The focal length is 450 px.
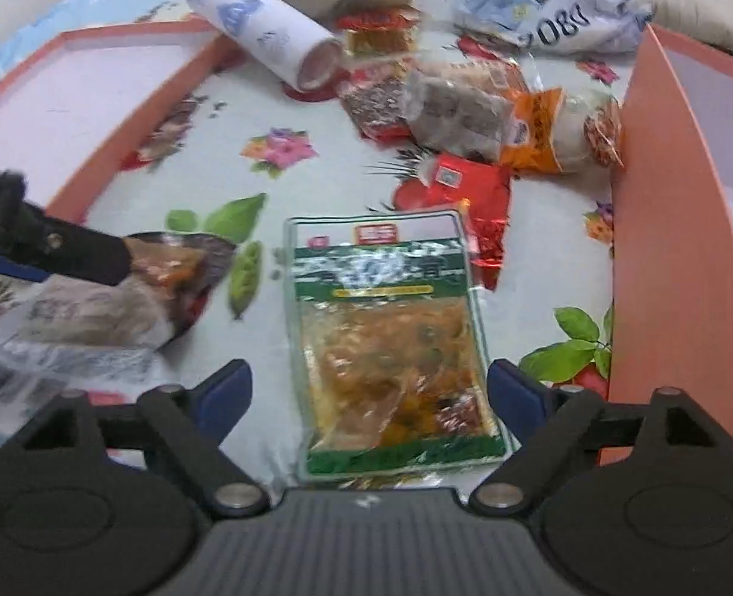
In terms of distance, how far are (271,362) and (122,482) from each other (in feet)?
0.57

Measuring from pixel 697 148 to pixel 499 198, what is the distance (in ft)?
0.46

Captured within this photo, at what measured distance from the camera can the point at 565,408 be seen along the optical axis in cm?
8.2

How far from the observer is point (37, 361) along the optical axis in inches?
6.31

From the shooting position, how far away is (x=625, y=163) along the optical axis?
0.28m

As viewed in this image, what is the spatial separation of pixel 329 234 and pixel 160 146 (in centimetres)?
19.6

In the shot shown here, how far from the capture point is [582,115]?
0.28 meters

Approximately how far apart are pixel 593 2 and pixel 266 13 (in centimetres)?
35.3

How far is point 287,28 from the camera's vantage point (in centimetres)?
32.7

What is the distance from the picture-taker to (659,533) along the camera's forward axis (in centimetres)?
4.4

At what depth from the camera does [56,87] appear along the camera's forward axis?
0.41 m

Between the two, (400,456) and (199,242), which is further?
(199,242)

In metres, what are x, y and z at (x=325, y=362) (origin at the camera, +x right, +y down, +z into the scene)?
(-0.020, 0.031, 0.213)

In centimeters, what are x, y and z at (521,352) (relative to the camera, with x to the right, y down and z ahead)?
(8.3, 3.0, 22.9)

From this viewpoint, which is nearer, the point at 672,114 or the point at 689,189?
the point at 689,189

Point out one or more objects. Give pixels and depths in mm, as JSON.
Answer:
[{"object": "deeper pink box", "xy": [664, 248], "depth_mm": 179}, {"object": "black-and-orange packet", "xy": [167, 269], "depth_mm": 230}]

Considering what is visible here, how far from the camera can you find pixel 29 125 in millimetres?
366

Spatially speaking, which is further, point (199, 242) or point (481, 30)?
point (481, 30)
